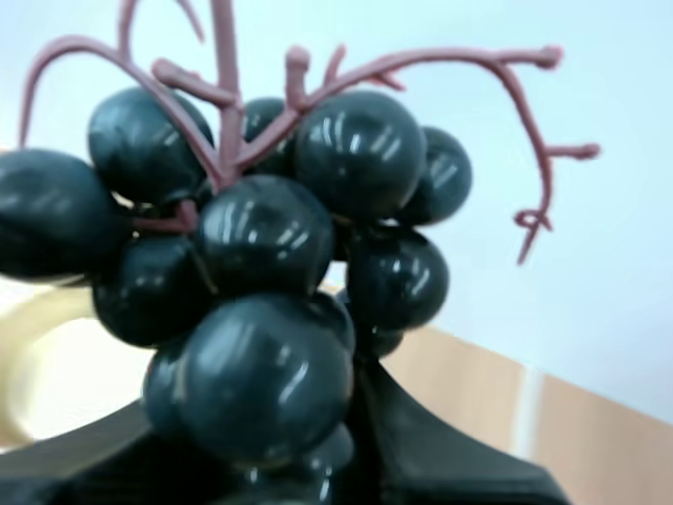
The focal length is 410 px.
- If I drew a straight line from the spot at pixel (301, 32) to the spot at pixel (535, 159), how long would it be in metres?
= 0.169
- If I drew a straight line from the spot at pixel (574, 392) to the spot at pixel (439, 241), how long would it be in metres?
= 0.231
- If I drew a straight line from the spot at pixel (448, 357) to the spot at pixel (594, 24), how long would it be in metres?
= 0.321
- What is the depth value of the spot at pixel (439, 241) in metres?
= 0.349
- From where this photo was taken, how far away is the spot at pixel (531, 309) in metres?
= 0.364
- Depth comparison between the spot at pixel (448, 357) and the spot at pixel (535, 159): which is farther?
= spot at pixel (448, 357)
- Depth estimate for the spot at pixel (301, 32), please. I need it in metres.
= 0.257
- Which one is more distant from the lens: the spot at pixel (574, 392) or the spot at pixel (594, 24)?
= spot at pixel (574, 392)
